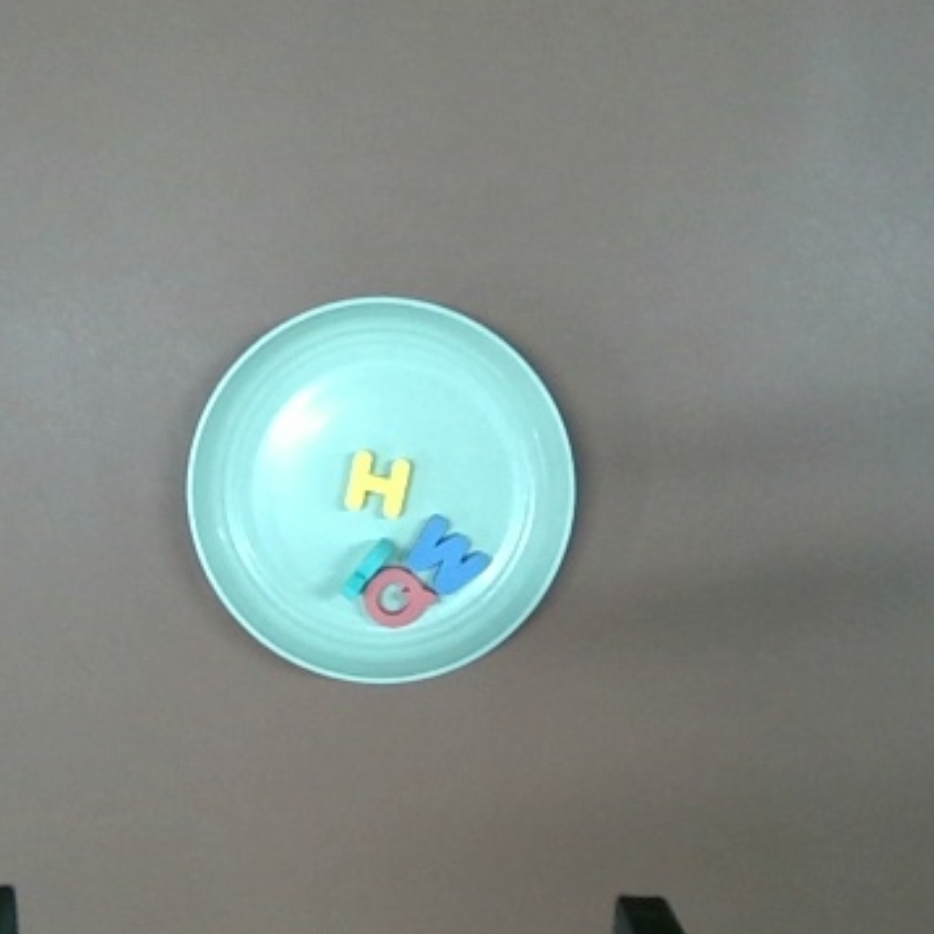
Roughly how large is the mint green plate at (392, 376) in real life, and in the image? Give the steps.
True span ≈ 19.9 cm
Edges: (245, 354), (518, 627)
Span in the image = √((518 - 245)² + (627 - 354)²) = 386 px
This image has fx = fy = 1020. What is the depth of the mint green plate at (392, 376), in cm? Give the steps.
Depth = focal length × true span / span in the image = 1020 × 19.9 / 386 = 52.6 cm
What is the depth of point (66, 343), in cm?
53.4
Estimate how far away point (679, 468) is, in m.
0.545
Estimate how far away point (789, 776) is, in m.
0.573
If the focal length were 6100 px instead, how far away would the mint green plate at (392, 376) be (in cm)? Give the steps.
Depth = focal length × true span / span in the image = 6100 × 19.9 / 386 = 314.5 cm
